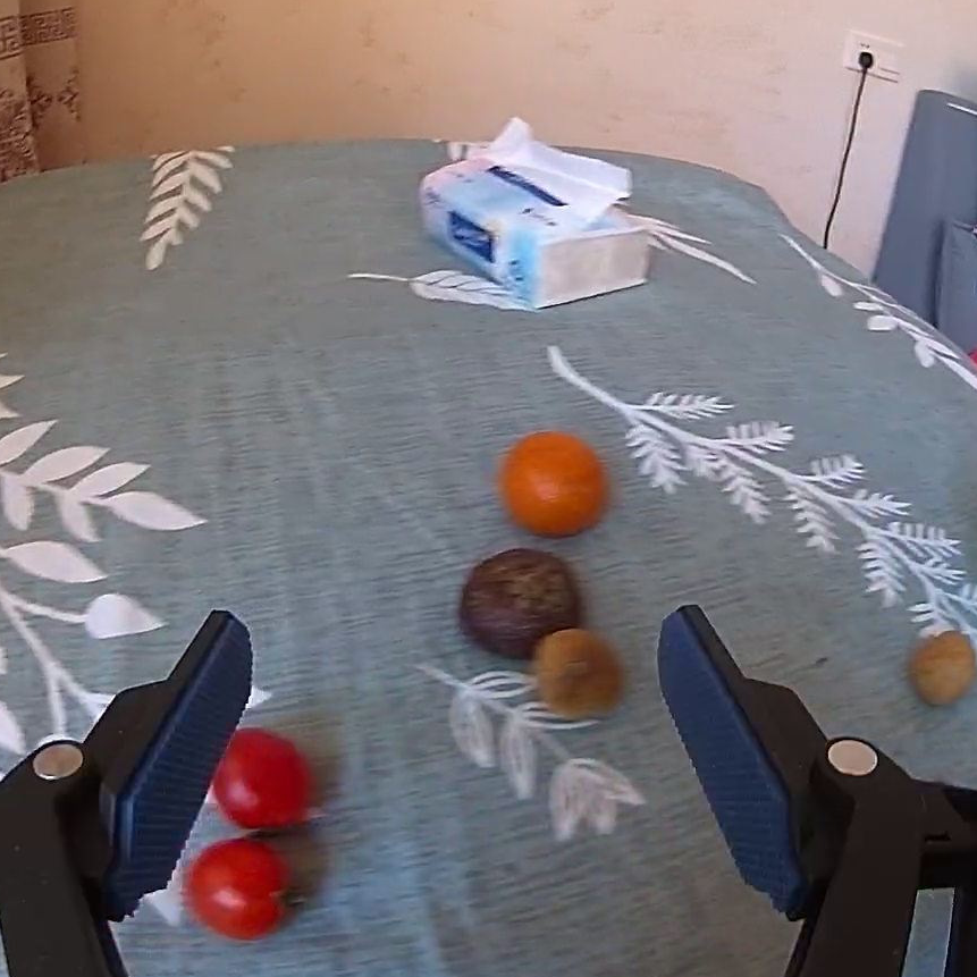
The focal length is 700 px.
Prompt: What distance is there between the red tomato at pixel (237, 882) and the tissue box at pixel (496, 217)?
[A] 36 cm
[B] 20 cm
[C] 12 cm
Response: A

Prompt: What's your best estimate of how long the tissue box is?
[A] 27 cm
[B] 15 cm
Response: B

